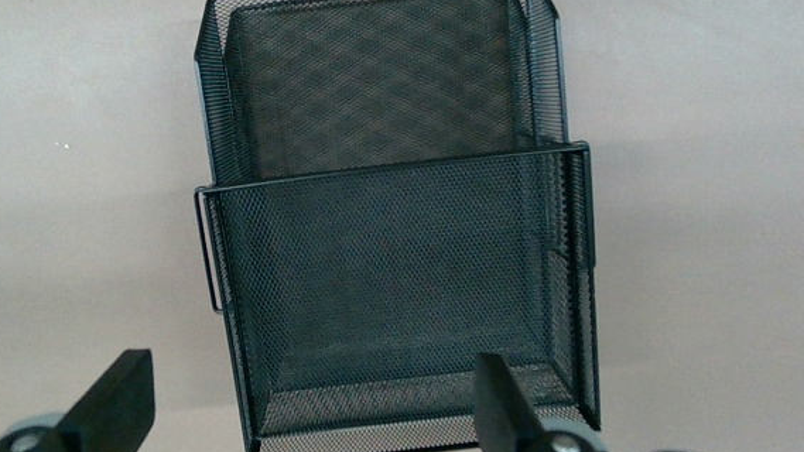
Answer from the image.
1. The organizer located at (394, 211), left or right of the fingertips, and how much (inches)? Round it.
right 2 inches
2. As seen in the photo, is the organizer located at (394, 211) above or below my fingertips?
above
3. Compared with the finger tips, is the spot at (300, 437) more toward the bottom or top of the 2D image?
bottom
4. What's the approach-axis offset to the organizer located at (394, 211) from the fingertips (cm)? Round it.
about 32 centimeters
